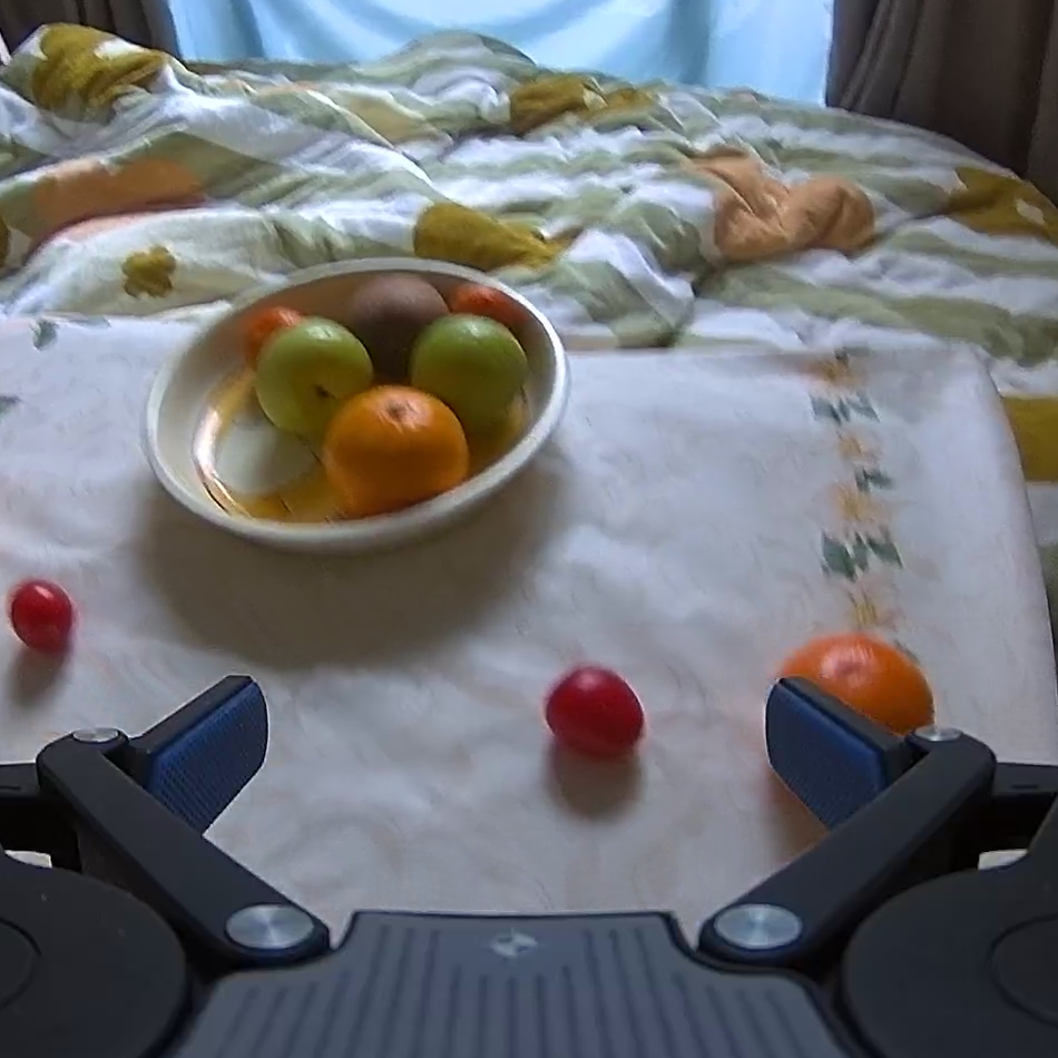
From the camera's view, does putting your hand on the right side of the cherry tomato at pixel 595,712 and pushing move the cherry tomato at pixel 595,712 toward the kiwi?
yes
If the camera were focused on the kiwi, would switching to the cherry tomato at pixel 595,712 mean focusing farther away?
no
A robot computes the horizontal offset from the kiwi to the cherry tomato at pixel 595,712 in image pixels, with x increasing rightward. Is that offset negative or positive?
positive
